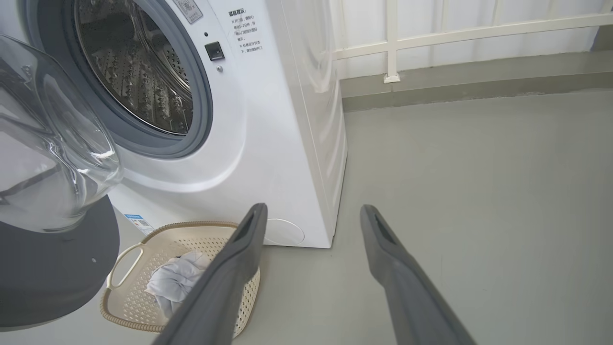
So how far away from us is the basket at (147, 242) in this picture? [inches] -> 20.5
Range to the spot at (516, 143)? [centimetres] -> 67.9
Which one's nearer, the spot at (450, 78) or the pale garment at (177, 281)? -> pale garment at (177, 281)
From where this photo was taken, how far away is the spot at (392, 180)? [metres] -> 0.675
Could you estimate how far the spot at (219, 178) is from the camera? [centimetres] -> 45.3
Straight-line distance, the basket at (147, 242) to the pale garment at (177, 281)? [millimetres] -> 143
